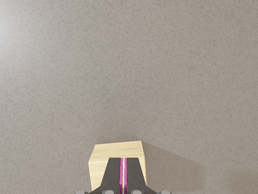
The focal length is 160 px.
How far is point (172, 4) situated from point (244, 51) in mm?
96

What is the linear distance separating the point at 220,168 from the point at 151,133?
0.100 metres

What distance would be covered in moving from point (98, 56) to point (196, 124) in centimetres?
13.9

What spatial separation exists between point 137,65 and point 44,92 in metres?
0.110

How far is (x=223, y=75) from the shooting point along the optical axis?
0.616 feet

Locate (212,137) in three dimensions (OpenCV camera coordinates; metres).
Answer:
(0.102, 0.049, 0.200)

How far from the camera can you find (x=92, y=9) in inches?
6.81

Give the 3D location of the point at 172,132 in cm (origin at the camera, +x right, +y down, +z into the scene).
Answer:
(5.3, 4.3, 19.8)

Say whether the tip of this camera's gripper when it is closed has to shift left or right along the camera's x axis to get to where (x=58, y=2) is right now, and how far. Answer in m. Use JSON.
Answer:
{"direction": "left", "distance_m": 0.069}

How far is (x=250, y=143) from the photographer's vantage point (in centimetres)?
20.3

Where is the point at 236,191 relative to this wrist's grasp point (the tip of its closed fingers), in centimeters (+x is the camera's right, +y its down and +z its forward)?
(14.4, 6.4, 8.4)

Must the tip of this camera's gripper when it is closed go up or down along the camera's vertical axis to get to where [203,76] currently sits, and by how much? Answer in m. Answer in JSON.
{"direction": "up", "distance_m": 0.083}

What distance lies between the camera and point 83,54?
0.593 ft

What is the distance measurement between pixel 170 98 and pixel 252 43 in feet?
0.355

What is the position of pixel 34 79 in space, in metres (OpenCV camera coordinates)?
(-0.106, -0.020, 0.184)

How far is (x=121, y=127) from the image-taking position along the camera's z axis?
196 mm

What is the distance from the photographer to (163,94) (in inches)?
7.48

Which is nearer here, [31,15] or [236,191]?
[31,15]

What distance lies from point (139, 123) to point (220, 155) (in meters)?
0.110

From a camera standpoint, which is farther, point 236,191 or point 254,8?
point 236,191

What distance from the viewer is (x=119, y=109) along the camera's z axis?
192 millimetres

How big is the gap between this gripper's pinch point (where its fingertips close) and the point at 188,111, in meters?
0.107

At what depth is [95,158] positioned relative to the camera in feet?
0.549

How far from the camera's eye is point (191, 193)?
21.3cm
